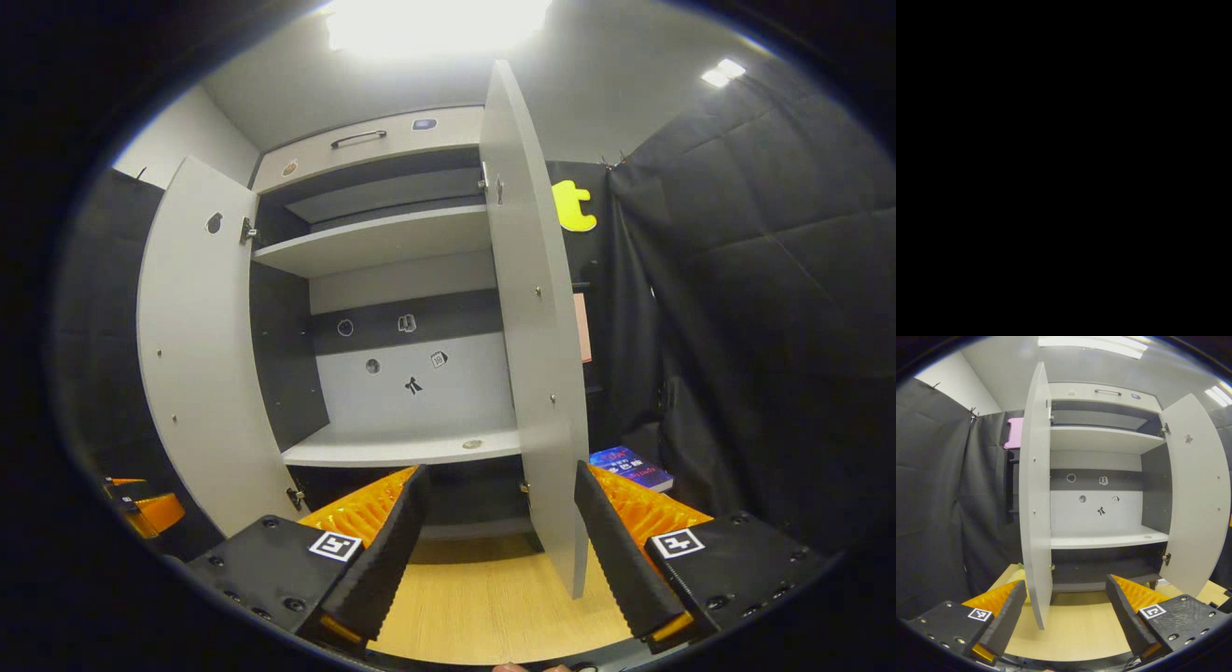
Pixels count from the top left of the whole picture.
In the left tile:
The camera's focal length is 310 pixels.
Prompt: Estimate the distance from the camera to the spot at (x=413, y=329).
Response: 76.4cm

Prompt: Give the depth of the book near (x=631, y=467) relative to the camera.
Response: 60.9cm

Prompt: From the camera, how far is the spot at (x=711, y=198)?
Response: 50.6cm

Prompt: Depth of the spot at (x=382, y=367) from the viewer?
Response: 77.0cm

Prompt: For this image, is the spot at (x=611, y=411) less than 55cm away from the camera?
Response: No

